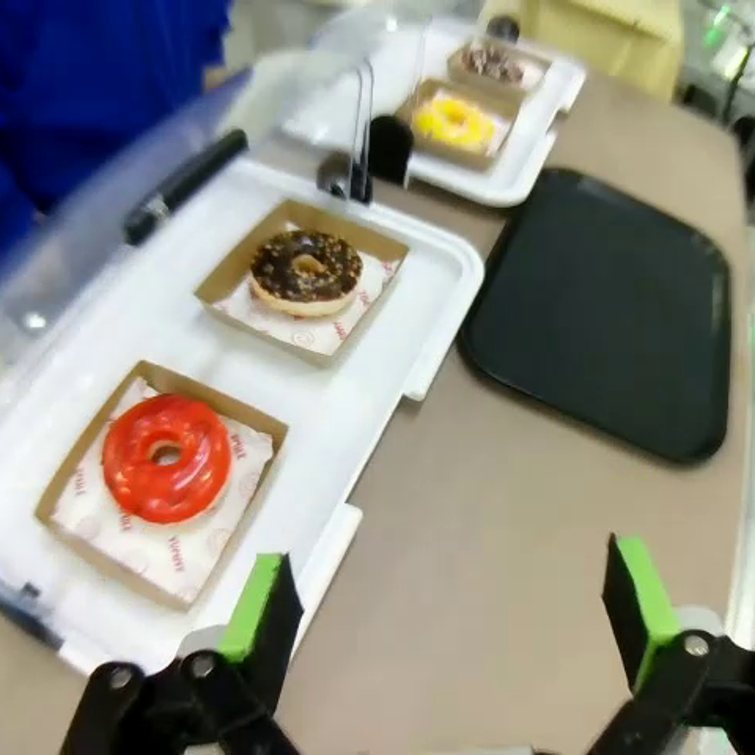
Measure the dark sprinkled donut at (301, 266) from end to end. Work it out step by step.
True size ≈ 9.0 cm
Opposite edges: (252, 265), (360, 265)
Apparent size = 360 - 252 = 108 px
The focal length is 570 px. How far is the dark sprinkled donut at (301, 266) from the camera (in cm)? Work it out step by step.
Distance = focal length * true size / apparent size = 570 * 9.0 / 108 = 47.5 cm
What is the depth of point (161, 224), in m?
0.246
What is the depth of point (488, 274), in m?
0.525
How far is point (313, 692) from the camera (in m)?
0.320
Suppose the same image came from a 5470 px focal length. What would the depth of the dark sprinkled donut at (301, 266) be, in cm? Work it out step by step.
Distance = focal length * true size / apparent size = 5470 * 9.0 / 108 = 455.8 cm
